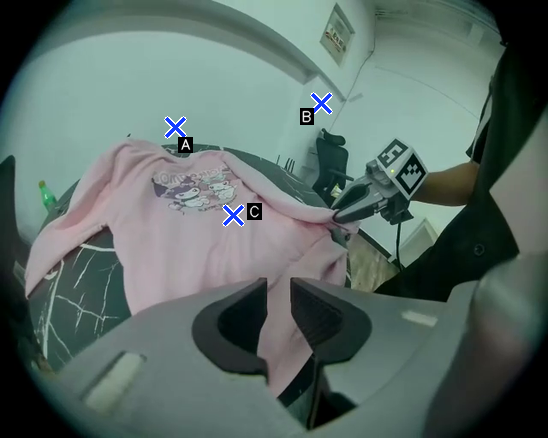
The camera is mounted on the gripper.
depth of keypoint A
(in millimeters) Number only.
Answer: 561
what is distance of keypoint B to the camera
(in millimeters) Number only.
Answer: 1072
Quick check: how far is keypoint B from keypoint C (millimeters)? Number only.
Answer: 1545
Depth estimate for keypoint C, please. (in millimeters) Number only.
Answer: 232
